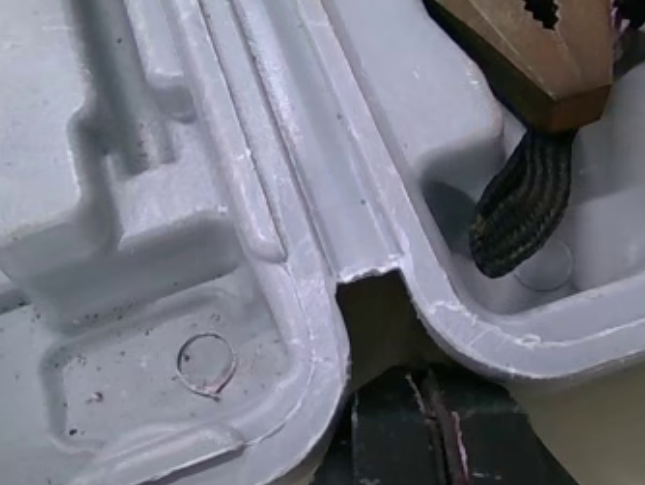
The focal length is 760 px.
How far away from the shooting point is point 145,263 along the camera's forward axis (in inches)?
4.05

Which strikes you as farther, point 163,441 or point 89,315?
point 89,315

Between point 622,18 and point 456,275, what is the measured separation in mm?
51

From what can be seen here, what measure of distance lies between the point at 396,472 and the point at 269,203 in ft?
0.132

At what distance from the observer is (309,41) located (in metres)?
0.109

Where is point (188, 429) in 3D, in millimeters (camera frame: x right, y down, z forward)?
(-15, 21, 83)

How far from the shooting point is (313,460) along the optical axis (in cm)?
8.2

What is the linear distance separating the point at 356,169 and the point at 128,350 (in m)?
0.040

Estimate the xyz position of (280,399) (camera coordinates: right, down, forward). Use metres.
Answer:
(-0.005, 0.017, 0.084)

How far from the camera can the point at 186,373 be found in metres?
0.103

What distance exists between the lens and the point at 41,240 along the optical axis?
102 millimetres

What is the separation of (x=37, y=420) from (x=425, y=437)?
2.22 inches

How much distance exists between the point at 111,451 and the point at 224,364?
0.022 meters

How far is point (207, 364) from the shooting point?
0.103 metres

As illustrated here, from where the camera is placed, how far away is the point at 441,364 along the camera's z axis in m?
0.092

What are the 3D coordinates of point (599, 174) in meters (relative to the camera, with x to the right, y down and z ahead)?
(0.038, -0.009, 0.105)

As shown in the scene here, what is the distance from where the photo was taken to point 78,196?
0.339 ft

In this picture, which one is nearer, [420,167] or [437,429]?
[437,429]

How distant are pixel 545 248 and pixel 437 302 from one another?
2.1 centimetres

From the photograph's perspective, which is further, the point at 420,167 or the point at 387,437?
the point at 420,167

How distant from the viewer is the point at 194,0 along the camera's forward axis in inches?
4.50
